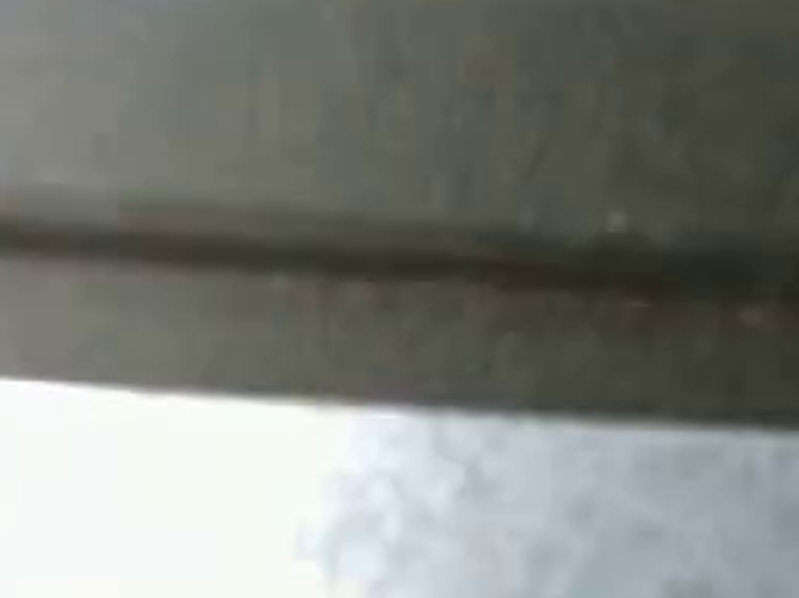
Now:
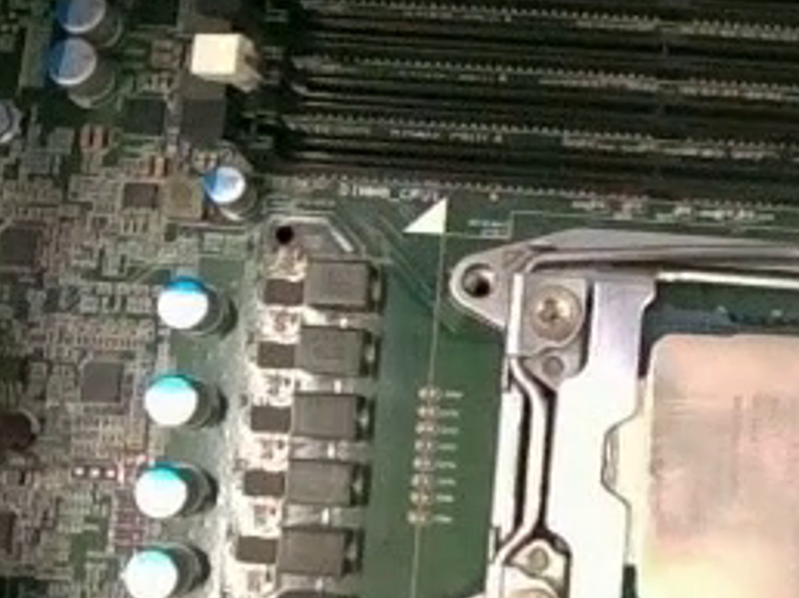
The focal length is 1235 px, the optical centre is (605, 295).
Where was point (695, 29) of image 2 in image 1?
hidden
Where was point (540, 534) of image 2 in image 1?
out of view
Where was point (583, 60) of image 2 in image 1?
hidden
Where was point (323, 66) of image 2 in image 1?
hidden
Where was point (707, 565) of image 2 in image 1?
out of view
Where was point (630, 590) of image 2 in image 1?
out of view
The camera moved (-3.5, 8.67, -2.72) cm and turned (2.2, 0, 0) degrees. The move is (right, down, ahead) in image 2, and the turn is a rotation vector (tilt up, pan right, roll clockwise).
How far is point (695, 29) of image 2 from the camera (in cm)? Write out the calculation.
Match in image 1: hidden, so can't triangulate
Estimated depth ≈ 20.3 cm
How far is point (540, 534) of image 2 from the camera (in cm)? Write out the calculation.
Match in image 1: out of view, so can't triangulate
Estimated depth ≈ 18.8 cm
